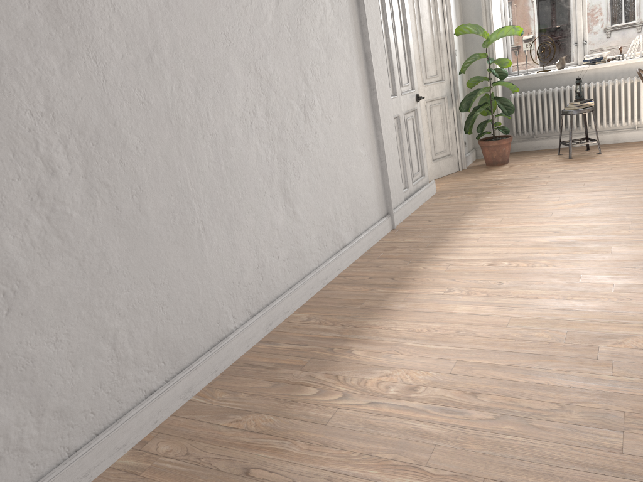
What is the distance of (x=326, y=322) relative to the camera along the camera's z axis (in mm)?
3204

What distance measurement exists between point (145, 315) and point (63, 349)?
408 mm

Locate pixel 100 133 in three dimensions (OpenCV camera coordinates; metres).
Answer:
(-0.89, -0.45, 2.25)

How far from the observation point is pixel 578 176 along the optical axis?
5.45 metres

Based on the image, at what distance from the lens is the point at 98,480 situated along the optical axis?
85.3 inches

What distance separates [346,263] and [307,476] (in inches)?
85.8

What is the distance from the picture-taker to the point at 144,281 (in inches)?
96.0

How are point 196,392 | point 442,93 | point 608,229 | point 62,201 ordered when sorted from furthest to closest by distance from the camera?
point 442,93
point 608,229
point 196,392
point 62,201

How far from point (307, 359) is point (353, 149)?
1933 mm

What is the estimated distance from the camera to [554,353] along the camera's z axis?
8.12 feet

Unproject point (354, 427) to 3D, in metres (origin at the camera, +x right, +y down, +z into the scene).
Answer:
(0.13, 0.72, 2.21)

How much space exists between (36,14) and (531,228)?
3471 millimetres

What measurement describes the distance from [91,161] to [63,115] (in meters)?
0.20

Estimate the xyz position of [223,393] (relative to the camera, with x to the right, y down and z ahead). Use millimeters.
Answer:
(-466, 699, 2640)

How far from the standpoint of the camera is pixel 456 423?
2.12m

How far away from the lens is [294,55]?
350 centimetres

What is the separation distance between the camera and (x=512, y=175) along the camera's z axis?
19.6 ft

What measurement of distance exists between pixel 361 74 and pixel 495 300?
215 cm

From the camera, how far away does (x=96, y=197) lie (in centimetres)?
223

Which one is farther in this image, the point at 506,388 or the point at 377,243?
the point at 377,243

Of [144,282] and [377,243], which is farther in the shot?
[377,243]

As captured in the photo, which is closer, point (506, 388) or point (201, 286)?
point (506, 388)

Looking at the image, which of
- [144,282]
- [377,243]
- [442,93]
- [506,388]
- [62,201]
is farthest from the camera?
[442,93]
